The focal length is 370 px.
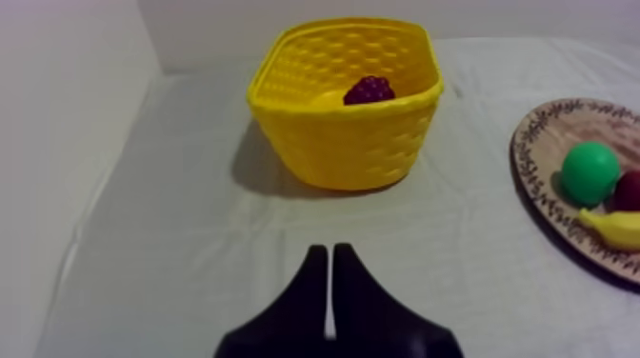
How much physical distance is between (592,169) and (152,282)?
0.46m

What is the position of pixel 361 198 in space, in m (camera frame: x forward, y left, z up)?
(0.389, -0.044, -0.018)

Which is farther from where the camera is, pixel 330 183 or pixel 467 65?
pixel 467 65

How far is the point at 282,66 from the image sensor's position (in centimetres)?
45.3

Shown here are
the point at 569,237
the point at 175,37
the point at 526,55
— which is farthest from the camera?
the point at 175,37

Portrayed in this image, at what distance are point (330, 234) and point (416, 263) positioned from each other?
89mm

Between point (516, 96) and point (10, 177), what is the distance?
672 millimetres

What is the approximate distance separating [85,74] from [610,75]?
0.89 metres

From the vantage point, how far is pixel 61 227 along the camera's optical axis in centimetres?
37.5

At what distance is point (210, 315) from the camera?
30.9cm

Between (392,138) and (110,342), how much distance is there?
33.7 cm

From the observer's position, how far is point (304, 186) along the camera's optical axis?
0.41 metres

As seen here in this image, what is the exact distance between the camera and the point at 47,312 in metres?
0.32

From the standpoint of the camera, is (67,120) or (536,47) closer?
(67,120)

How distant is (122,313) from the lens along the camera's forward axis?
0.32m

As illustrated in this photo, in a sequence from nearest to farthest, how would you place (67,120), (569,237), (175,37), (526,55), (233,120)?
1. (569,237)
2. (67,120)
3. (233,120)
4. (526,55)
5. (175,37)

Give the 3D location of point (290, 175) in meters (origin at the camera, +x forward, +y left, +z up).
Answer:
(0.427, 0.034, 0.007)

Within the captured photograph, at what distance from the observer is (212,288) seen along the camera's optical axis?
0.33 m

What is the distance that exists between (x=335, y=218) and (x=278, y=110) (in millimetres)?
125

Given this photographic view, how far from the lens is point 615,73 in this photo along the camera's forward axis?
0.51 meters

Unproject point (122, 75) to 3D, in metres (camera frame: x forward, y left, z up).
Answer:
(0.543, 0.335, 0.180)

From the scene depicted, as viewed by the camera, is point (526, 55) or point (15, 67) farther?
point (526, 55)

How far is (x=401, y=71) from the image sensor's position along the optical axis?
0.49 metres
